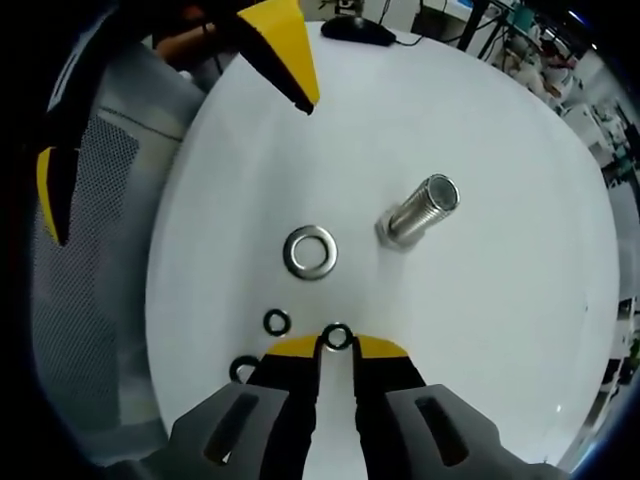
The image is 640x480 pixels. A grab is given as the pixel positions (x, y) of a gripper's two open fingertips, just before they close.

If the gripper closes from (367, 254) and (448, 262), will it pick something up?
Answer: No

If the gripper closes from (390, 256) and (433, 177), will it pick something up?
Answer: Yes

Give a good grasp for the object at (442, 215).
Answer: [[413, 183], [419, 251]]

